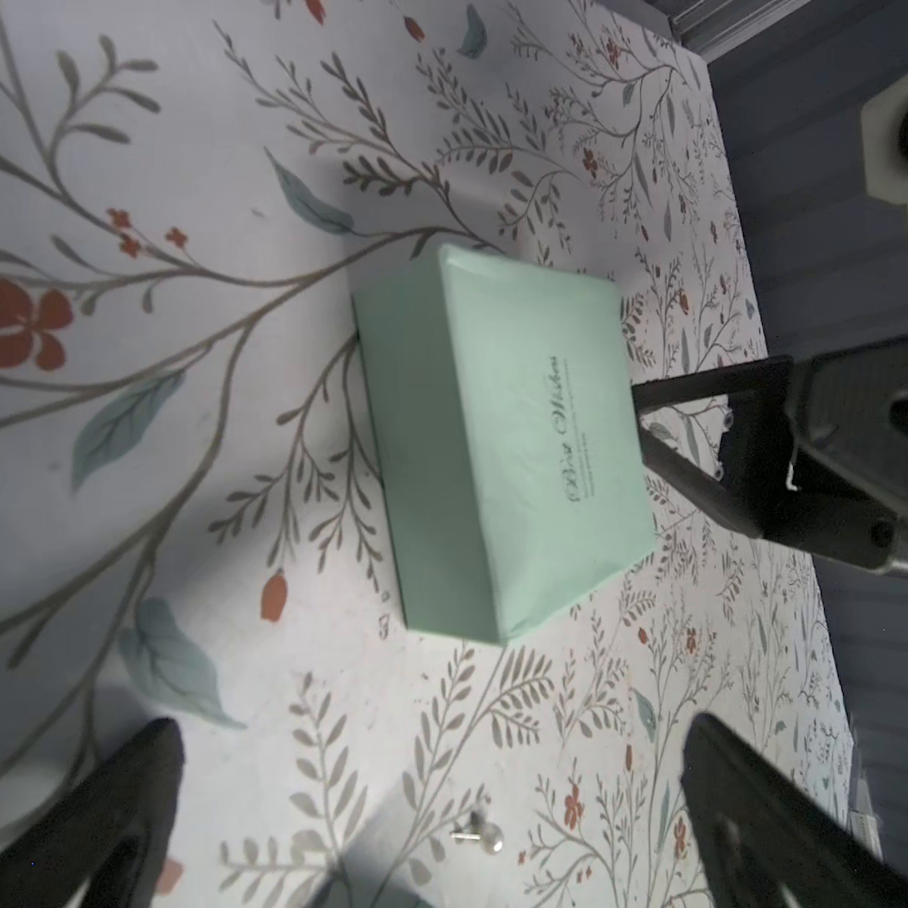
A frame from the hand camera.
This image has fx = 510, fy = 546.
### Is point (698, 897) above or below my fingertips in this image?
In the image, point (698, 897) is below the fingertips.

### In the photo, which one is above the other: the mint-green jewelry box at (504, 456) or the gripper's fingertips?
The mint-green jewelry box at (504, 456) appears above the gripper's fingertips in the photo.

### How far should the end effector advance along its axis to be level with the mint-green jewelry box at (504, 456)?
Close to 48 millimeters.

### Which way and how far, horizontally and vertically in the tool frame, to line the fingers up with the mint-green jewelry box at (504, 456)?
It's 19 millimeters right and 31 millimeters up.

